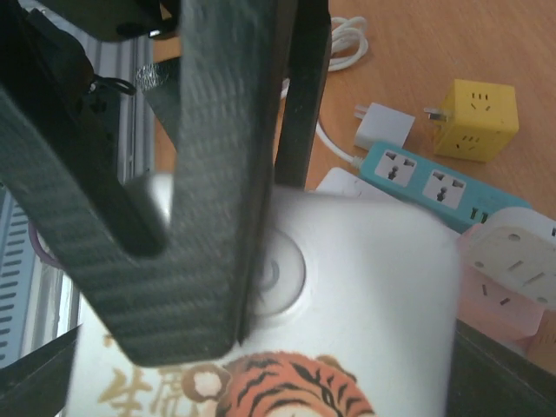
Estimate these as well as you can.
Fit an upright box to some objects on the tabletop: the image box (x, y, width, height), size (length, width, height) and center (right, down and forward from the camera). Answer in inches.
1. yellow cube power adapter: [425, 79, 94, 83]; [2.9, 2.3, 2.3]; [7.7, -3.5, 14.1] in

